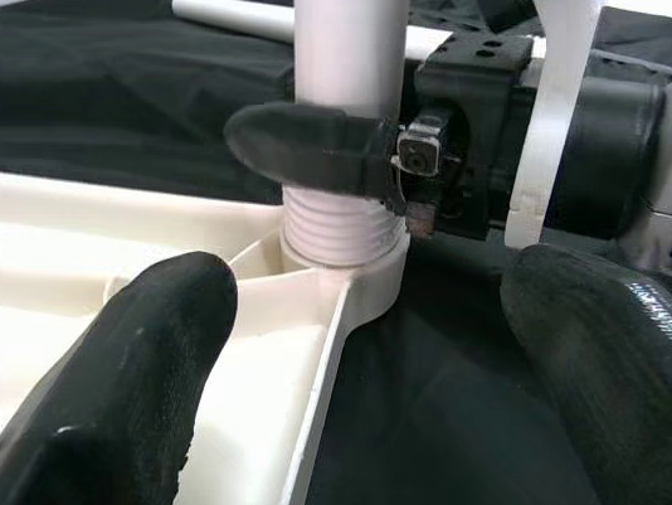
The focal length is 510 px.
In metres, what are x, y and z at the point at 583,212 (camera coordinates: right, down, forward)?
(0.069, -0.011, 0.143)

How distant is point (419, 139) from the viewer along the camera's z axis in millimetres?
135

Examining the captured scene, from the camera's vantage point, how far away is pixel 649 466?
0.205 feet

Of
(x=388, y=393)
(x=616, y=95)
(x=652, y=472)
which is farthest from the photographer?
(x=388, y=393)

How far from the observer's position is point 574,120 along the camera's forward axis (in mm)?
136

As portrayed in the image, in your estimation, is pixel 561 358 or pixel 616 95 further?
pixel 616 95

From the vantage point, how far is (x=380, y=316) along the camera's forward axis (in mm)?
222

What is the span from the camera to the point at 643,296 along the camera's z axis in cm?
7.0

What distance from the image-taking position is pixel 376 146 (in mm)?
148

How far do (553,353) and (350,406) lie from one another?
117 mm

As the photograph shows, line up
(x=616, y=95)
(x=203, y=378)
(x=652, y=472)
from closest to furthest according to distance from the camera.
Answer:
(x=652, y=472)
(x=203, y=378)
(x=616, y=95)

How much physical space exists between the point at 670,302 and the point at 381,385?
137 mm

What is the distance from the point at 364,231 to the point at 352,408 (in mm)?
65

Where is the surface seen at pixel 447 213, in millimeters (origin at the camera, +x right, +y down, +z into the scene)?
(35, -12, 162)

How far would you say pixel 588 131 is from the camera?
135 millimetres

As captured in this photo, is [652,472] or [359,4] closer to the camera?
[652,472]

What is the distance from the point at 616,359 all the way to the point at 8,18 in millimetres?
559

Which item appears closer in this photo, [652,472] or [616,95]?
[652,472]

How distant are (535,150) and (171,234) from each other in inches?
6.25

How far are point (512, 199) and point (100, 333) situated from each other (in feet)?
0.36

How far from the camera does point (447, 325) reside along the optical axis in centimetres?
21.8

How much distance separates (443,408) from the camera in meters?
0.19

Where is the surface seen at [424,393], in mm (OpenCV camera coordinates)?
(33, 53, 193)
